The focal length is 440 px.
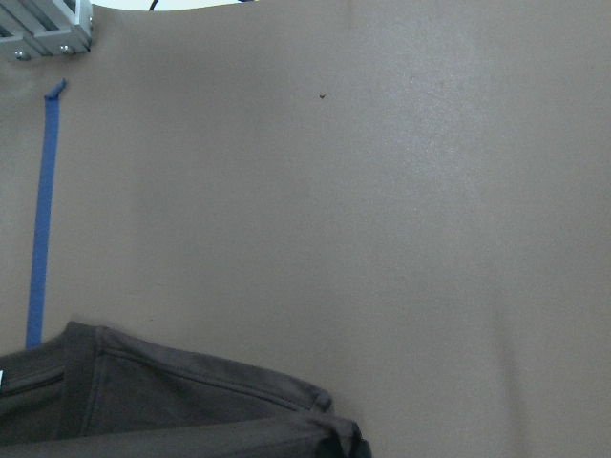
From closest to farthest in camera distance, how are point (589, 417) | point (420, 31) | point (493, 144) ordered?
point (589, 417) → point (493, 144) → point (420, 31)

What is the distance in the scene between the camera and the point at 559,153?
10.54 inches

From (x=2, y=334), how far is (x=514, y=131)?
34.2cm

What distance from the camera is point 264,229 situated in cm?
27.3

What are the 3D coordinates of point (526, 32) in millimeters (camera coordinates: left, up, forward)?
(-144, 128, 288)

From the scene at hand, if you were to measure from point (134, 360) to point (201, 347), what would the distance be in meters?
0.041

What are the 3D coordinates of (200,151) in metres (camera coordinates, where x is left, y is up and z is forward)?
(0.070, 0.050, 0.289)

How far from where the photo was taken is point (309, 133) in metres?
0.285

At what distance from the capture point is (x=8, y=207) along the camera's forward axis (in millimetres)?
293

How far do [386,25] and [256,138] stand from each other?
11.7cm

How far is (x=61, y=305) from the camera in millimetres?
274

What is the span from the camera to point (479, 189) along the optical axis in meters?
0.267

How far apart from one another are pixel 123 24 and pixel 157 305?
0.202 m

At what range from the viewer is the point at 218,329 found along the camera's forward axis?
0.261 metres

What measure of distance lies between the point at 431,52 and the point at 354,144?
82 millimetres

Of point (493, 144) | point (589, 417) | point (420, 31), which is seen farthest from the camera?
point (420, 31)

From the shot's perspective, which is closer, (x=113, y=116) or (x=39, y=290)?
(x=39, y=290)

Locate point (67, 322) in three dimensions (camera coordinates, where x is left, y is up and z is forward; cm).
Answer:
(14.7, -5.9, 27.1)

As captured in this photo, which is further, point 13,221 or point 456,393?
point 13,221

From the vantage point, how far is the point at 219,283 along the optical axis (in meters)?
0.268

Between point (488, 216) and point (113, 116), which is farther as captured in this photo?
point (113, 116)

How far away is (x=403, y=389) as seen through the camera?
245mm

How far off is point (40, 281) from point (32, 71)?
0.500 feet
